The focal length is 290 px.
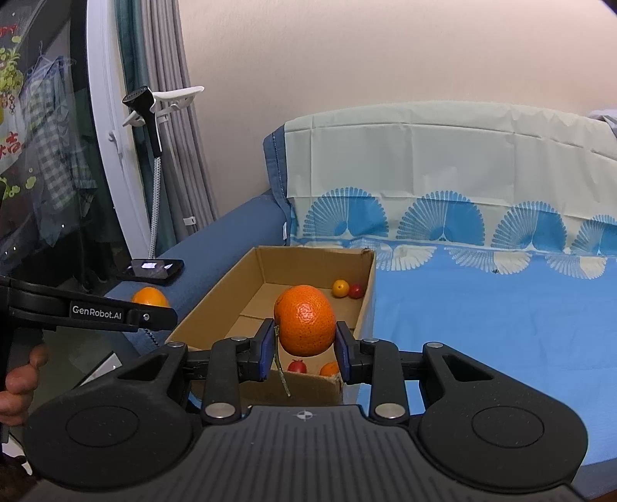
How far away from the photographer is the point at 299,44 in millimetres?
852

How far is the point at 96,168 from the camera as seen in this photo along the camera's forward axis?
1.389 meters

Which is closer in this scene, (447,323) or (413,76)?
(447,323)

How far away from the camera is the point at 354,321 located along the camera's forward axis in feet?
1.820

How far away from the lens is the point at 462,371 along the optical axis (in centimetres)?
7.5

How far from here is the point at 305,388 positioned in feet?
1.109

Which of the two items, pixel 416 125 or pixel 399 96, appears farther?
pixel 399 96

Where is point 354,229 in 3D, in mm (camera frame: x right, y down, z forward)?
(150, -94, 888)

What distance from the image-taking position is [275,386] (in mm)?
356

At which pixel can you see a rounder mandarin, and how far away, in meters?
(305,324), 0.129 meters

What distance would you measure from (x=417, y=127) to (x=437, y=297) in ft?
1.585

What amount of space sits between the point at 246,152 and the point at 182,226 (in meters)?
0.409

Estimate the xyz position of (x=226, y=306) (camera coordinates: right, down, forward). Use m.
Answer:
(-0.162, 0.095, 0.568)

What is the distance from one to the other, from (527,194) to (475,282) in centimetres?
34.3

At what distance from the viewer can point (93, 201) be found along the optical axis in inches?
58.01

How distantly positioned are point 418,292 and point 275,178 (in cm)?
58.1

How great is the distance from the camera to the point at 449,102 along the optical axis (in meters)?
0.684

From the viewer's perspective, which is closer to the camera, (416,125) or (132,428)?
(132,428)
